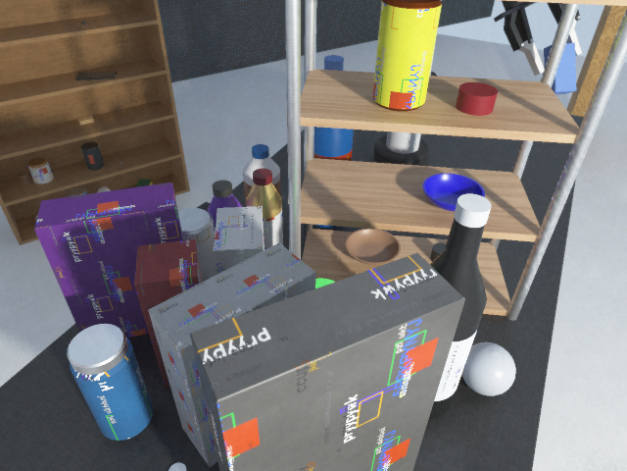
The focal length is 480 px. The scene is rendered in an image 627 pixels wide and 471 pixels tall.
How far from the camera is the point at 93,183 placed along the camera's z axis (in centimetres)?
234.4

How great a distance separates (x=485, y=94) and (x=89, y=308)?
570 mm

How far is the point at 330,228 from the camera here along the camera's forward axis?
897 millimetres

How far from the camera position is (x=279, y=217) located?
771 mm

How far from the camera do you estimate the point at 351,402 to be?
1.128 feet

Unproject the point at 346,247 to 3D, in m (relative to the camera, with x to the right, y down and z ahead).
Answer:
(0.055, 0.021, 0.806)

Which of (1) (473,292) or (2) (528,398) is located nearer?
(1) (473,292)

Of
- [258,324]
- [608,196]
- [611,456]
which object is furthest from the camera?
[608,196]

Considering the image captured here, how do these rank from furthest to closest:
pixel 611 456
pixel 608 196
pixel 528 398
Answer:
pixel 608 196 > pixel 611 456 > pixel 528 398

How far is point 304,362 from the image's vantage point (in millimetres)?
290

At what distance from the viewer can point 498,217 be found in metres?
0.666

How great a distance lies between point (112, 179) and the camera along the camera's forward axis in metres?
2.388

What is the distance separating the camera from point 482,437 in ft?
1.903

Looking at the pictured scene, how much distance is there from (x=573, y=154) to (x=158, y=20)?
1844 mm

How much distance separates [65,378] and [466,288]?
20.66 inches

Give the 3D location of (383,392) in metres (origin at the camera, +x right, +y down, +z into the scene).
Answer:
(0.052, 0.118, 0.359)

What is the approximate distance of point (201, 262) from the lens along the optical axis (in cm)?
72.3

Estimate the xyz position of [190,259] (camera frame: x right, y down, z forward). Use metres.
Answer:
(-0.139, 0.027, 0.541)

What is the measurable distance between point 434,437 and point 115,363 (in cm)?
37.8

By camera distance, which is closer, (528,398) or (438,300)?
(438,300)

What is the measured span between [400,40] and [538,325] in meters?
0.465

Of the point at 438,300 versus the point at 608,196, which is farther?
the point at 608,196

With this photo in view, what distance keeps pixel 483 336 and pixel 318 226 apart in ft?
1.153
